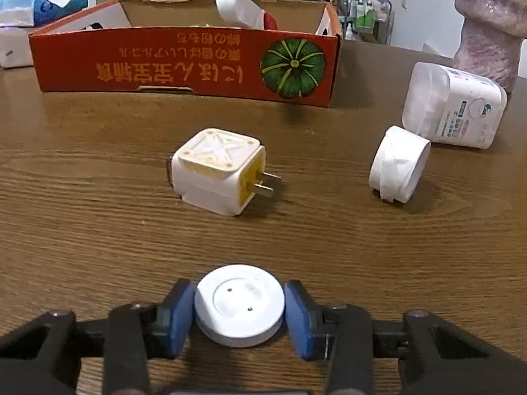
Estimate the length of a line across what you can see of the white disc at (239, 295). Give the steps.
Actual span ~ 3.3 cm
Edge pixels: (239, 264), (239, 347)
Span in the image = 347 - 264 = 83 px
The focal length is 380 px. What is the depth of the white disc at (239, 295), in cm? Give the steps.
Depth = focal length * actual span / span in the image = 380 * 3.3 / 83 = 15.1 cm
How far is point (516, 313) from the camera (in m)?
0.16
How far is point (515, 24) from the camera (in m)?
0.37
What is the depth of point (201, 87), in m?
0.35
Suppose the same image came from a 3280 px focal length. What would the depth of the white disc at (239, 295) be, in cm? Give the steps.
Depth = focal length * actual span / span in the image = 3280 * 3.3 / 83 = 130.4 cm
